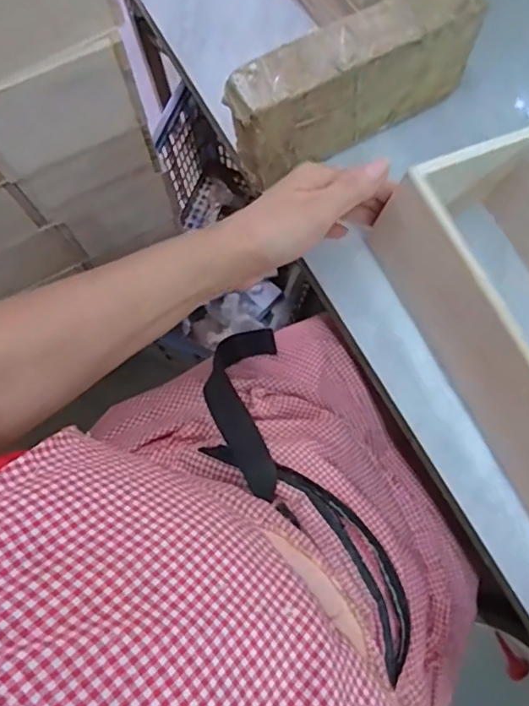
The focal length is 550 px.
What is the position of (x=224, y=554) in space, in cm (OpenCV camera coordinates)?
(-1.6, 7.9, 21.5)

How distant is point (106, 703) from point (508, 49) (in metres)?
0.616

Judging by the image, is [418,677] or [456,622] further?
[456,622]

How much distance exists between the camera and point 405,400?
1.481ft

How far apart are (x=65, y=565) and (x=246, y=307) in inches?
38.51

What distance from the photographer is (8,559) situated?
0.579 ft

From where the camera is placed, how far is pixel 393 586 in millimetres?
398

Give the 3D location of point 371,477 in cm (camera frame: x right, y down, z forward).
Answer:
(9.4, 10.9, 48.1)

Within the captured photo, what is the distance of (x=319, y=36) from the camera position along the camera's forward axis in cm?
41.1

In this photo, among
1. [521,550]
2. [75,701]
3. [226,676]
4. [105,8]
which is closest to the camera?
[75,701]

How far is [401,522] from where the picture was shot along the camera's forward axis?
0.487m

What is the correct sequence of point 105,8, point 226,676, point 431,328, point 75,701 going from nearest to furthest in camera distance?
1. point 75,701
2. point 226,676
3. point 105,8
4. point 431,328

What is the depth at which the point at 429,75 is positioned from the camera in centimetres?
46.2

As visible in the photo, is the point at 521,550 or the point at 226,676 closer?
the point at 226,676

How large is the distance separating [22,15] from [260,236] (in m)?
0.202

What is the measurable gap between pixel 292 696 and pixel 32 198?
466 mm

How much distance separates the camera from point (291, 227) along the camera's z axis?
36.0 cm

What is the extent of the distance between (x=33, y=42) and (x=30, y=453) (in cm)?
29.3

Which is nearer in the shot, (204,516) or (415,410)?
(204,516)

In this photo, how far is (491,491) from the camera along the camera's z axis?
0.423m

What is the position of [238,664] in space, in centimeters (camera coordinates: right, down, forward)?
(-0.9, 10.7, 18.8)

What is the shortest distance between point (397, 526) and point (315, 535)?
0.402 ft

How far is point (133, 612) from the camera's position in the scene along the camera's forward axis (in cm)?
18.0
